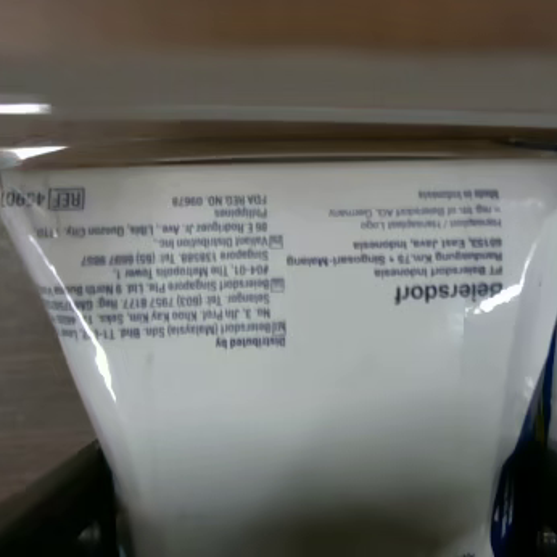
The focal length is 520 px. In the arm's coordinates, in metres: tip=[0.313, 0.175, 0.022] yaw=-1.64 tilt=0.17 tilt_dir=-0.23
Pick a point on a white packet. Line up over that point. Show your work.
White packet: at (300, 306)
Spot straight below the gripper: (329, 457)
Error right in the picture ≈ -0.003 m
Error up in the picture ≈ 0.036 m
Picture right, in the arm's axes = (cos(yaw), sin(yaw)) = (cos(-1.64), sin(-1.64)) = (-0.069, -0.998)
Picture up, in the arm's axes = (-sin(yaw), cos(yaw)) = (0.998, -0.069)
Move = error right · picture right + error up · picture up = -0.003 · (-0.069, -0.998) + 0.036 · (0.998, -0.069) = (0.036, 0.001) m
New position = tip + move = (0.313, 0.175) + (0.036, 0.001) = (0.349, 0.176) m
Distance to move = √(0.036² + 0.001²) = 0.036 m
Lined up already (within 0.02 m)? 0.036 ≥ 0.02, so no
